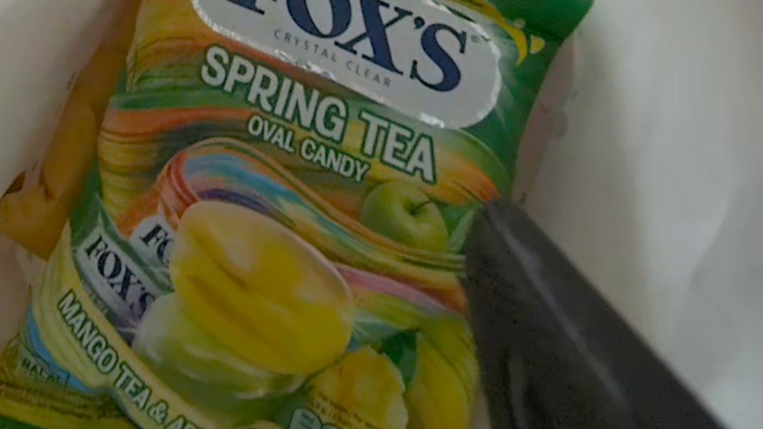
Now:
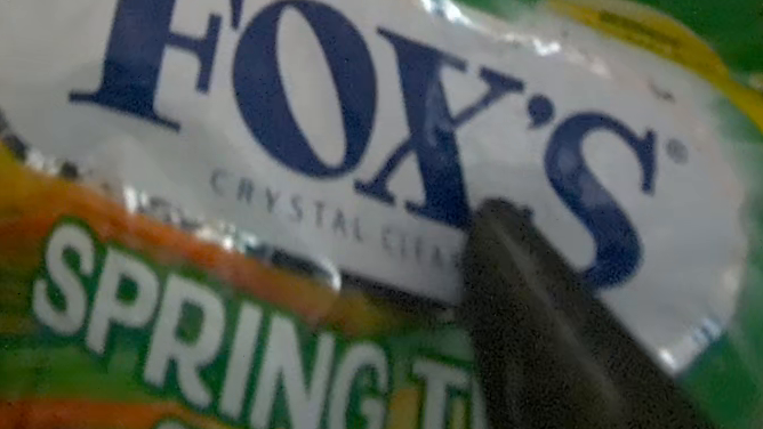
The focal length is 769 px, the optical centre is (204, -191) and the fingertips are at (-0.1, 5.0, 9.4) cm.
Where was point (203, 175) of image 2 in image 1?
[271, 31]
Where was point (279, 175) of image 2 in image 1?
[301, 33]
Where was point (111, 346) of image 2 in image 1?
[234, 89]
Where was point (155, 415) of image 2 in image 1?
[250, 113]
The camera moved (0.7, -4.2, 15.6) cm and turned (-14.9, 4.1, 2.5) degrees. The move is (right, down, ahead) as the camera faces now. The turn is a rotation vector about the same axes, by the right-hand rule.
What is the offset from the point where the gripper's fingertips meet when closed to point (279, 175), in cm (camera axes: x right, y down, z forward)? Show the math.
Match in image 1: (301, 33)
Lens distortion: small
Without the rotation = (301, 33) rotated by (14.9, -4.1, -2.5) degrees = (248, -177)
Parallax in y = -177 - 175 = -352 px
Pixels from centre = -177 - (-191) = 14 px
Depth = (focal length × move down - pixels from centre × move ahead) / parallax = (769 × (-4.2) - 14 × 15.6) / (-352) = (-3229.8 - 218.4) / (-352) = -3448.2 / (-352) = 9.8 cm
Right of the camera ≈ 1.0 cm
Down from the camera ≈ 4.4 cm
Offset = (right, down, depth) - fingertips = (1.0, 4.4, 9.8) - (-0.1, 5.0, 9.4) = (1.1, -0.6, 0.4) cm
Would closing now pinch that exact spot? maybe
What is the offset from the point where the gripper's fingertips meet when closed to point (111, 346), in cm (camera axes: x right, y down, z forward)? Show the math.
Match in image 1: (234, 89)
Lens distortion: small
Without the rotation = (234, 89) rotated by (14.9, -4.1, -2.5) degrees = (186, -123)
Parallax in y = -123 - 346 = -469 px
Pixels from centre = -123 - (-191) = 68 px
Depth = (focal length × move down - pixels from centre × move ahead) / parallax = (769 × (-4.2) - 68 × 15.6) / (-469) = (-3229.8 - 1060.8) / (-469) = -4290.6 / (-469) = 9.1 cm
Right of the camera ≈ -1.1 cm
Down from the camera ≈ 6.0 cm
Offset = (right, down, depth) - fingertips = (-1.1, 6.0, 9.1) - (-0.1, 5.0, 9.4) = (-1.0, 1.0, -0.3) cm
Would closing now pinch that exact spot? yes
